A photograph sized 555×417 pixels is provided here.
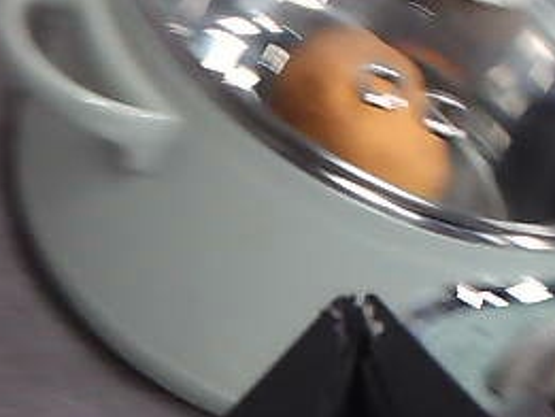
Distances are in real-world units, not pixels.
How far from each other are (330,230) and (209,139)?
0.147ft

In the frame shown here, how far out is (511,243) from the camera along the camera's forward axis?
0.29m

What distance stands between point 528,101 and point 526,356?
167 mm

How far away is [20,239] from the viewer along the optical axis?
1.301 feet

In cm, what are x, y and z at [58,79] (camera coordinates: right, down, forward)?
(-6.3, -3.7, 28.1)

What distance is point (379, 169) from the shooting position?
357mm

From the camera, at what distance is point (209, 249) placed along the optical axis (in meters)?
0.30

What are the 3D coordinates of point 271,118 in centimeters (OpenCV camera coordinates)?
(-0.2, -2.6, 27.9)

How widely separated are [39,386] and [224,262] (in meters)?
0.10

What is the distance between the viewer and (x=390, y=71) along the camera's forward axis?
37.3cm

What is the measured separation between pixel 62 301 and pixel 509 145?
0.707 ft

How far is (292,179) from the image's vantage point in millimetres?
278

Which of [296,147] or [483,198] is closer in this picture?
[296,147]

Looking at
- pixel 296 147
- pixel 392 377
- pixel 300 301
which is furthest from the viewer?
pixel 300 301

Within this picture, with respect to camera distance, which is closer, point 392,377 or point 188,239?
point 392,377

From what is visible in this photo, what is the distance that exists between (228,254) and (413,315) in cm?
6.0

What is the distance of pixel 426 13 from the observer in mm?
349

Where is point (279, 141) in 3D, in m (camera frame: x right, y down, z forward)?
(0.001, -0.019, 0.276)

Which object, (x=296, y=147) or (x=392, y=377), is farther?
(x=296, y=147)

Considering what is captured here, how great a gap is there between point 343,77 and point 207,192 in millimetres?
101

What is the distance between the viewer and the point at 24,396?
35.0cm

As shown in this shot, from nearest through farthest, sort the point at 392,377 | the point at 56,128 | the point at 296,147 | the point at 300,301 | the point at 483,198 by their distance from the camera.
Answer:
the point at 392,377 → the point at 296,147 → the point at 300,301 → the point at 56,128 → the point at 483,198

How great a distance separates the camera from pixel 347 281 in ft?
0.96
